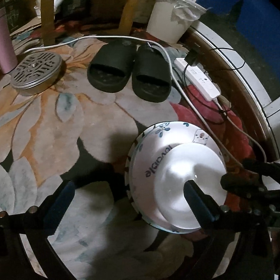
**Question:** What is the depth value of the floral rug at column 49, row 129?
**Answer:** About 20.3 cm

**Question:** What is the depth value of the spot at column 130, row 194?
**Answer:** About 17.1 cm

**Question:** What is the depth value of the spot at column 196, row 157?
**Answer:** About 17.0 cm

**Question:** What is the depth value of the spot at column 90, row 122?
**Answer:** About 23.4 cm

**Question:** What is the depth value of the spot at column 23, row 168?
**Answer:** About 16.2 cm

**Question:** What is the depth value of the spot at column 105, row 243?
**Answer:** About 16.4 cm

